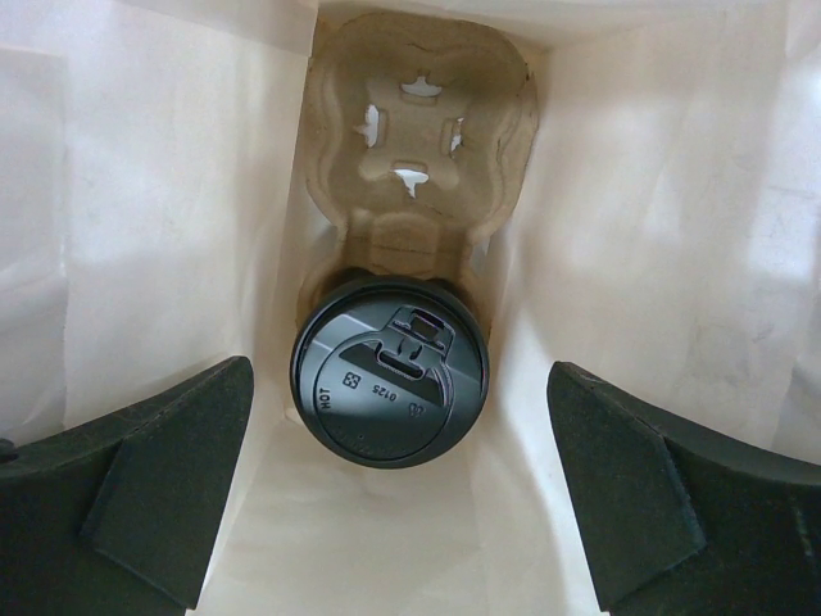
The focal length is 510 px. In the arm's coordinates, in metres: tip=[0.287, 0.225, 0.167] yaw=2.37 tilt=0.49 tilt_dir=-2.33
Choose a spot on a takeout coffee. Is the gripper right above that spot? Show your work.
Takeout coffee: at (390, 385)
Going straight down, the gripper lands at: (401, 297)
Offset right in the image ≈ -0.004 m
Offset up in the image ≈ -0.037 m
Image right, in the arm's axes = (cos(yaw), sin(yaw)) = (cos(2.37), sin(2.37)) = (-0.717, 0.697)
Image up, in the arm's axes = (-sin(yaw), cos(yaw)) = (-0.697, -0.717)
Move = offset right · image right + offset up · image up = -0.004 · (-0.717, 0.697) + (-0.037) · (-0.697, -0.717) = (0.029, 0.024) m
New position = tip + move = (0.287, 0.225) + (0.029, 0.024) = (0.316, 0.249) m
Length of the move = √(0.029² + 0.024²) = 0.038 m
Lined up (within 0.02 m)? 0.038 ≥ 0.02, so no
